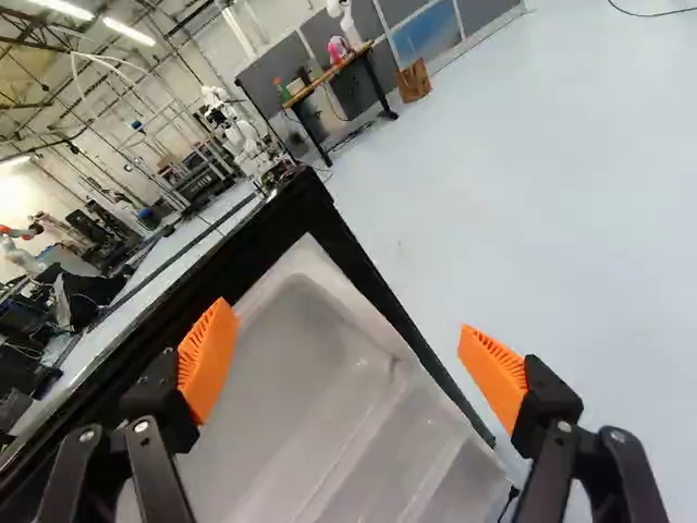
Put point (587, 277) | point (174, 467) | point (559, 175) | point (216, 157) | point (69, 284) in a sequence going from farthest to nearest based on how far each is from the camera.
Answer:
point (216, 157), point (69, 284), point (559, 175), point (587, 277), point (174, 467)

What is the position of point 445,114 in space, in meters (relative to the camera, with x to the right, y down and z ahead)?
(0.763, -1.388, 2.285)

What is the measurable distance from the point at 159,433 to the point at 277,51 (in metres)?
3.63

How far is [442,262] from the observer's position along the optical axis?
1167 mm

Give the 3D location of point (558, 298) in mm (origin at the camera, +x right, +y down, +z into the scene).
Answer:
(628, 81, 818)

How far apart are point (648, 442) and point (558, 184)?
100.2 centimetres

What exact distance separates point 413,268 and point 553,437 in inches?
45.37

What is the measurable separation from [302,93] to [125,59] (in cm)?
552.1

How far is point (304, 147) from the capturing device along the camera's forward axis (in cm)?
327.9

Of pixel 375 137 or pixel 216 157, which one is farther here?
pixel 216 157

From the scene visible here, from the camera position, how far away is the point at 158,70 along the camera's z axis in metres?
5.36

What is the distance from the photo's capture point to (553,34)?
2.34 m

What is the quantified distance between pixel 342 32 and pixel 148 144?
16.357ft

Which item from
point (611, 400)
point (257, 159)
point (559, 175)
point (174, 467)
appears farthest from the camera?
point (257, 159)

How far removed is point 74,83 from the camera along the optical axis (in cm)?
498.3

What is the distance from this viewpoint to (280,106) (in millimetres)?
2937

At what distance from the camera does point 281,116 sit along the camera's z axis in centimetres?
302.3

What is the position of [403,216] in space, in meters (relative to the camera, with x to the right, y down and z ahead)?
(0.266, -0.338, 1.573)

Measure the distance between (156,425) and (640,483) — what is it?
0.17 m

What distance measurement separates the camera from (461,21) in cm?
304.5

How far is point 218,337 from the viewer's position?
145 millimetres

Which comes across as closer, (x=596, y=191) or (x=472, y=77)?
(x=596, y=191)
